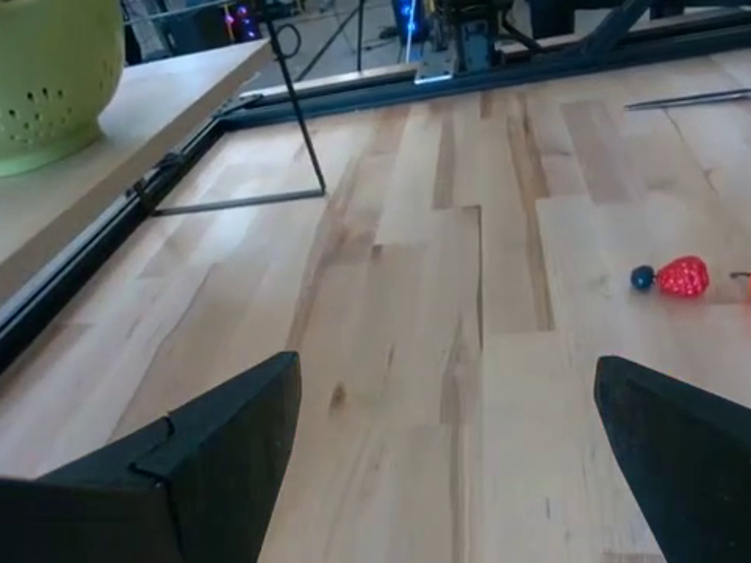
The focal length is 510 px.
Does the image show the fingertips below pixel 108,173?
Yes.
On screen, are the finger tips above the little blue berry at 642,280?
No.
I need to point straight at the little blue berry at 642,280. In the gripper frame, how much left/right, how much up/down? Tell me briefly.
Go 0.131m to the right and 0.044m down.
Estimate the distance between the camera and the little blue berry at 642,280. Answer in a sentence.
From where the picture was taken, the little blue berry at 642,280 is about 0.301m away.
